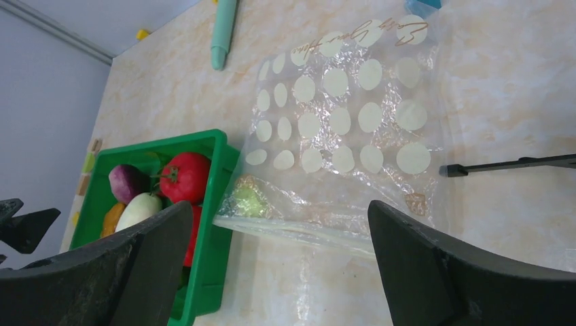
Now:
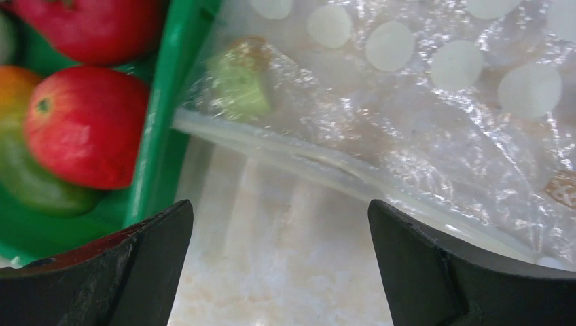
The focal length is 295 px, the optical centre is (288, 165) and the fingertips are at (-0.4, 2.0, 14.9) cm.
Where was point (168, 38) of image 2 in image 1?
[208, 183]
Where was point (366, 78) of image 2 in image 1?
[307, 179]
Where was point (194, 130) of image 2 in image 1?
[224, 224]
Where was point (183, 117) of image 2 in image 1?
[218, 218]
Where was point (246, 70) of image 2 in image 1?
[247, 190]
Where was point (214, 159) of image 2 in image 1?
[243, 245]
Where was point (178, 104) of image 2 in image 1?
[216, 212]
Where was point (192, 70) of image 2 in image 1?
[222, 197]
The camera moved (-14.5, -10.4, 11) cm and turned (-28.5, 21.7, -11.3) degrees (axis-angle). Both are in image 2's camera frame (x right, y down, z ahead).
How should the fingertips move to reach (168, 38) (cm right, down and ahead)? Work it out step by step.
In image 1: (208, 183)
Lens distortion: small
Without the rotation = (208, 183) rotated by (28.5, -21.7, 11.3) degrees = (58, -26)
Parallax in x = 58 − 168 = -110 px
Pixels from centre = 58 − 288 = -230 px
Depth = (focal length × move right − pixels from centre × move ahead) ÷ parallax = (295 × (-14.5) − (-230) × 11) ÷ (-110) = (-4277.5 − (-2530)) ÷ (-110) = -1747.5 ÷ (-110) = 15.9 cm
Right of the camera = (x − centre x) × depth ÷ focal length = (168 − 288) × 15.9 ÷ 295 = -6.5 cm
Down from the camera = (y − centre y) × depth ÷ focal length = (38 − 165) × 15.9 ÷ 295 = -6.8 cm
Offset = (right, down, depth) − fingertips = (-6.5, -6.8, 15.9) − (-0.4, 2.0, 14.9) = (-6.1, -8.8, 1.0) cm
Between the fingers? no
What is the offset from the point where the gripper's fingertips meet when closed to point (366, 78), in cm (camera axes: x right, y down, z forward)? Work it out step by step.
In image 1: (307, 179)
Lens distortion: small
Without the rotation = (307, 179) rotated by (28.5, -21.7, 11.3) degrees = (199, 10)
Parallax in x = 199 − 366 = -167 px
Pixels from centre = 199 − 288 = -89 px
Depth = (focal length × move right − pixels from centre × move ahead) ÷ parallax = (295 × (-14.5) − (-89) × 11) ÷ (-167) = (-4277.5 − (-979)) ÷ (-167) = -3298.5 ÷ (-167) = 19.8 cm
Right of the camera = (x − centre x) × depth ÷ focal length = (366 − 288) × 19.8 ÷ 295 = 5.2 cm
Down from the camera = (y − centre y) × depth ÷ focal length = (78 − 165) × 19.8 ÷ 295 = -5.8 cm
Offset = (right, down, depth) − fingertips = (5.2, -5.8, 19.8) − (-0.4, 2.0, 14.9) = (5.6, -7.8, 4.9) cm
Between the fingers? no
